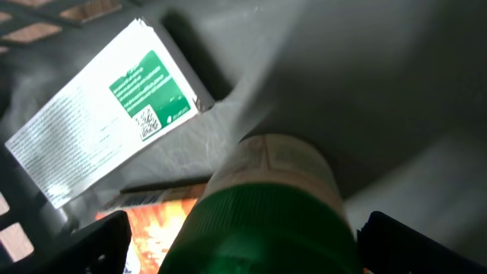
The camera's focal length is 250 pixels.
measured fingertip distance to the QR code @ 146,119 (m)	0.072
